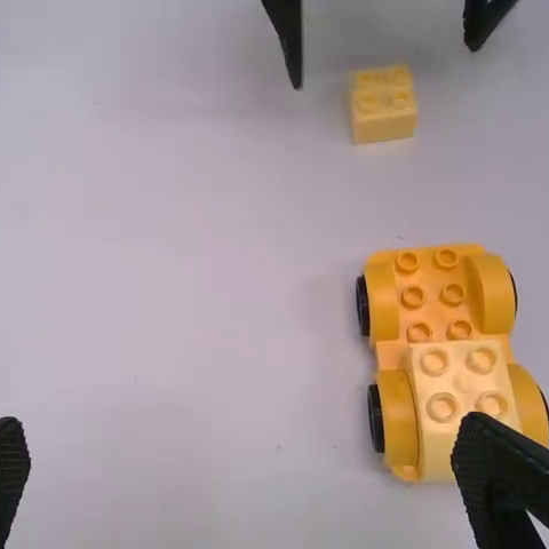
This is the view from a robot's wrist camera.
> the 3d offset from hand to the loose block in hand frame
Report lengths in metres. Round it.
Right: 0.08 m, up: 0.05 m and forward: 0.18 m.
